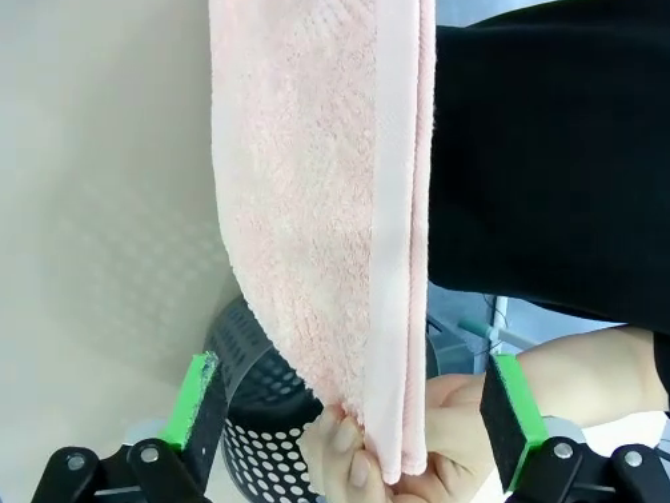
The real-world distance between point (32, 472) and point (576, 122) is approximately seventy-seven centimetres.
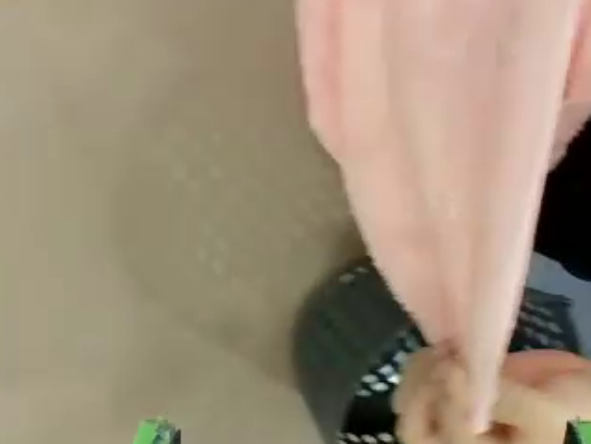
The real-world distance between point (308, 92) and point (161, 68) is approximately fourteen centimetres.
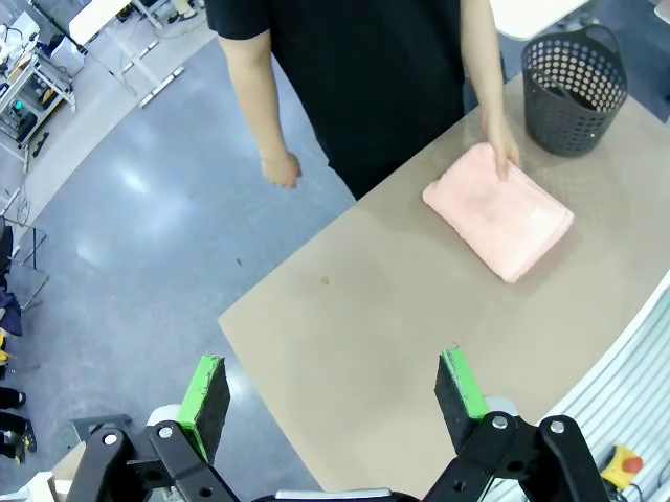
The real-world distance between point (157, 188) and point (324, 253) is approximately one hundred ninety-four centimetres.
